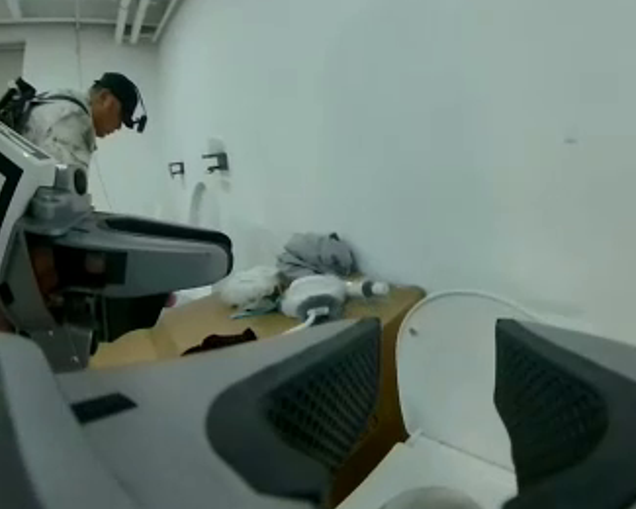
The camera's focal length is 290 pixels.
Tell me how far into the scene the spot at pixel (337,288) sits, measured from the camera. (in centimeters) 83.0cm
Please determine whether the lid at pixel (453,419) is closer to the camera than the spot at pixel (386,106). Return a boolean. true
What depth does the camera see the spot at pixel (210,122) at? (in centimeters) 184.0cm
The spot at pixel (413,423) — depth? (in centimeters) 66.0cm
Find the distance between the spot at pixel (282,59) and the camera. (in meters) 1.044m
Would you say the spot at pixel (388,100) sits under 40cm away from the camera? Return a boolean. false
